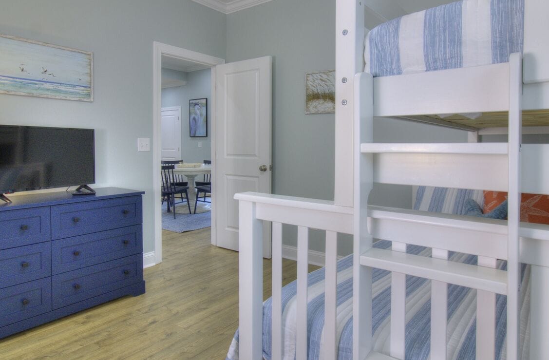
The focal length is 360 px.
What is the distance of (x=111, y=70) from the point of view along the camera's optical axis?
2.88 m

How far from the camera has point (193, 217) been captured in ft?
17.8

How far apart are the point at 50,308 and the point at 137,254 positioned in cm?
62

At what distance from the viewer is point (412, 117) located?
1215 millimetres

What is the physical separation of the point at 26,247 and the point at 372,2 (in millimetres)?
2227

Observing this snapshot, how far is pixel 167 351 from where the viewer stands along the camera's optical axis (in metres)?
1.95

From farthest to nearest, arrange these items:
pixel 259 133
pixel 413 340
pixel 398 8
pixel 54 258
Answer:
pixel 259 133
pixel 54 258
pixel 398 8
pixel 413 340

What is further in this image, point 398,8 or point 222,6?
point 222,6

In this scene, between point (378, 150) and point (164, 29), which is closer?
point (378, 150)

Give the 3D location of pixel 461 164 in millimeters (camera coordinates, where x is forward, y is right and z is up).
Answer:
(806, 418, 37)

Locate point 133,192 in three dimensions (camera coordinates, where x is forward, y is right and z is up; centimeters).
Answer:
(260, -103, -9)

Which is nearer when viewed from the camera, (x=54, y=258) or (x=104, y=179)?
(x=54, y=258)

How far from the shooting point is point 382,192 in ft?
9.76

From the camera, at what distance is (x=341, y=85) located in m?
0.97

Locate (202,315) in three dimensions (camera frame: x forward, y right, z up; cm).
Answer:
(236, -47, -87)

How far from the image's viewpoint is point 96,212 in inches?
94.6

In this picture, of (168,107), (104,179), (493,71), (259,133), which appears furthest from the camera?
(168,107)

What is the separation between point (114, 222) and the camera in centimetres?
250

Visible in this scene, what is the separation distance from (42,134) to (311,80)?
2188mm

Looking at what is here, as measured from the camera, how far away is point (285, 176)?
3.50m

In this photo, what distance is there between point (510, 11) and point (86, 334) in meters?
2.46

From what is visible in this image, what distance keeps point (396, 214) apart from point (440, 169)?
0.16 m

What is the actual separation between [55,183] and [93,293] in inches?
31.3
